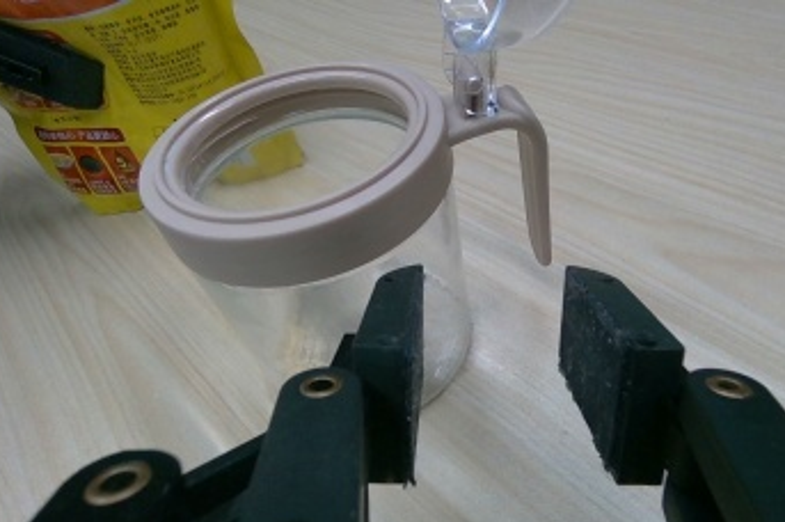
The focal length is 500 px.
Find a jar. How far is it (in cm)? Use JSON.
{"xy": [291, 234], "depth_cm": 10.2}
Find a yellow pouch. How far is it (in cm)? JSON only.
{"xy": [172, 51], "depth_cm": 22.1}
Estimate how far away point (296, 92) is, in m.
0.151
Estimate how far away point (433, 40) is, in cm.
37.7
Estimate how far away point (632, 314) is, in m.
0.083
